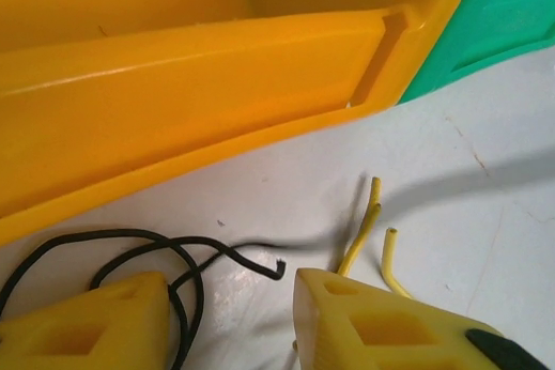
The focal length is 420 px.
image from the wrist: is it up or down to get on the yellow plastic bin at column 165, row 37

up

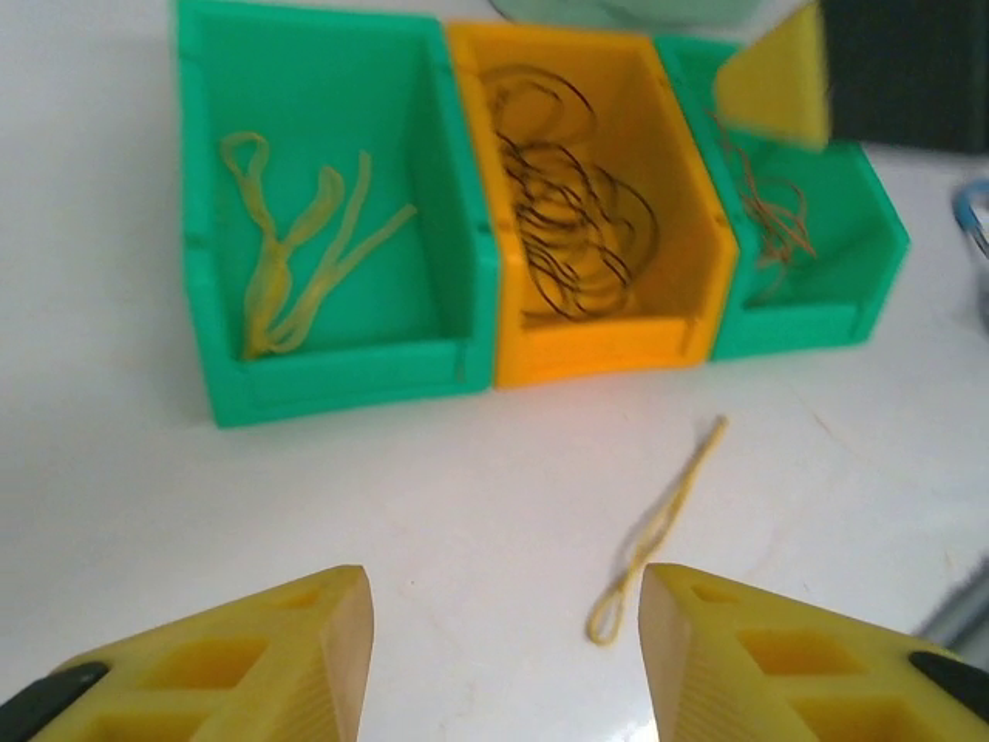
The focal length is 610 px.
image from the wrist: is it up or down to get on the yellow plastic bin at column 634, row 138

up

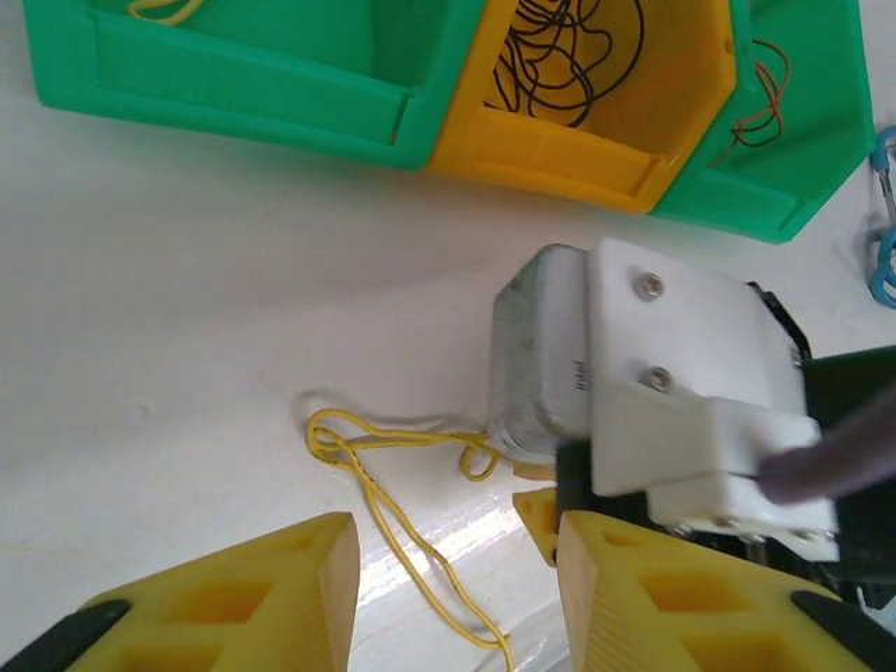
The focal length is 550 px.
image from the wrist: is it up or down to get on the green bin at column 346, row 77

up

